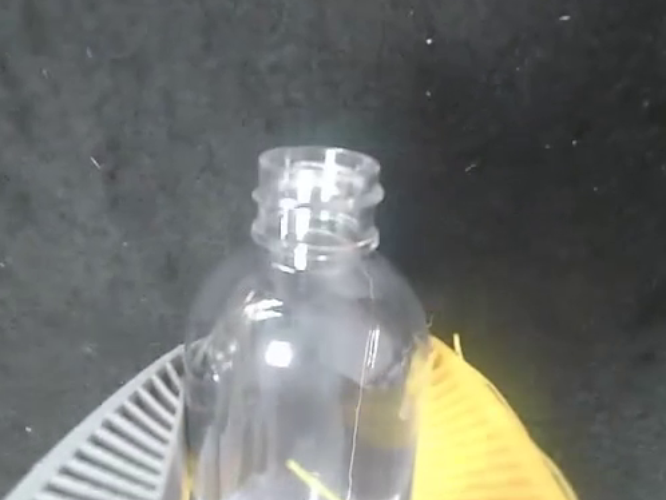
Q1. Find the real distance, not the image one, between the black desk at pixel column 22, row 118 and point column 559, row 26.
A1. 0.125 m

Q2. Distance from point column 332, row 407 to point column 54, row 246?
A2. 0.096 m

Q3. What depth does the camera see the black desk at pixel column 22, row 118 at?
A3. 0.146 m

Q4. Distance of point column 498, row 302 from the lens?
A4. 0.153 m

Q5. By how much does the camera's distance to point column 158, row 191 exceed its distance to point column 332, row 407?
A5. 0.050 m

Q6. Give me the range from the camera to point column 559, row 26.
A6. 0.134 m

